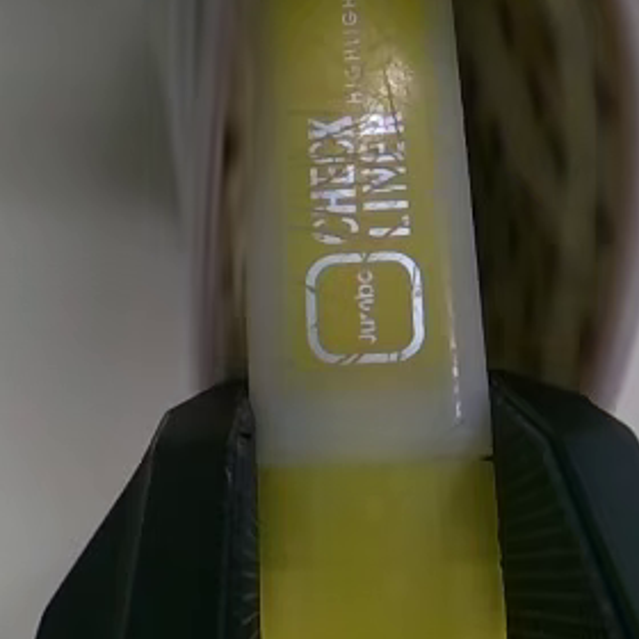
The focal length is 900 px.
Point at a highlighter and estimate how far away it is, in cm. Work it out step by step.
Location: (361, 217)
Opposite edges: (248, 322), (480, 314)
Apparent size = √((480 - 248)² + (322 - 314)²) = 232 px
True size ≈ 2.4 cm
Depth = focal length × true size / apparent size = 900 × 2.4 / 232 = 9.3 cm
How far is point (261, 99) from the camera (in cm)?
10.0
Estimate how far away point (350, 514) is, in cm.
9.1
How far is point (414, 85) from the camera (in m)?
0.100
